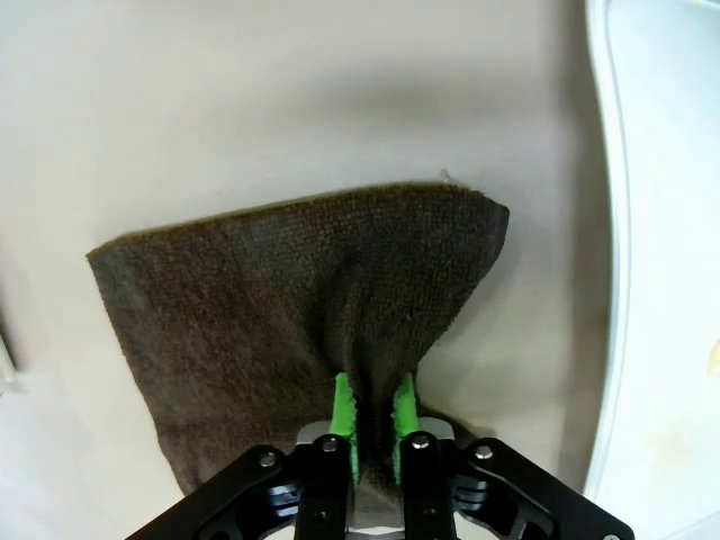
> For this image, determine the depth of the point at x=486, y=186.
a: 74 mm
b: 23 mm
c: 41 mm
d: 135 mm
d
> What's the camera's distance to the cloth seen at x=294, y=293?
a: 70 mm
b: 140 mm
b
> the depth at the point at x=675, y=241?
a: 131 mm
b: 383 mm
c: 224 mm
a
